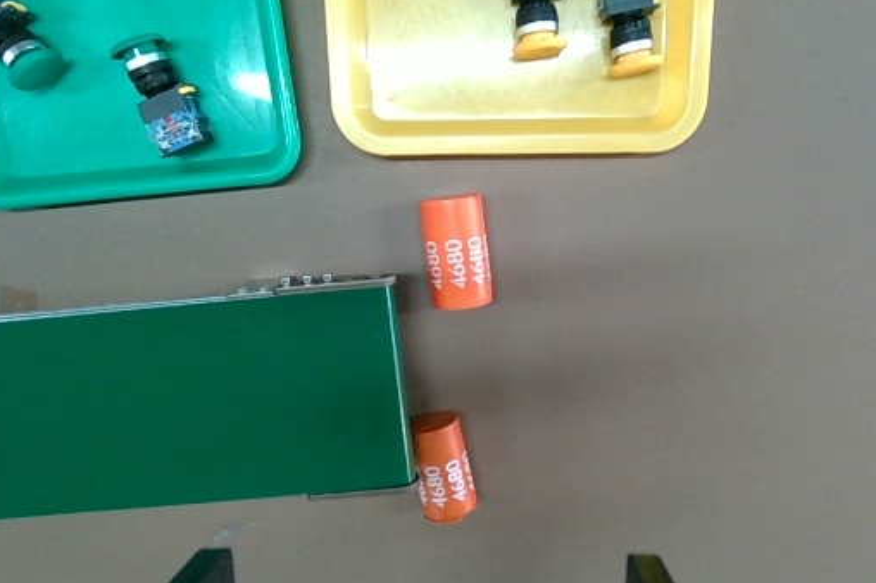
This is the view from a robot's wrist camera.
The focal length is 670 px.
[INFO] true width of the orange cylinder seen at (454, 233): 4 cm
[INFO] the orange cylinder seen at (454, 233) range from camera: 47 cm
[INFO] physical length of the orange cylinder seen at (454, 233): 8 cm
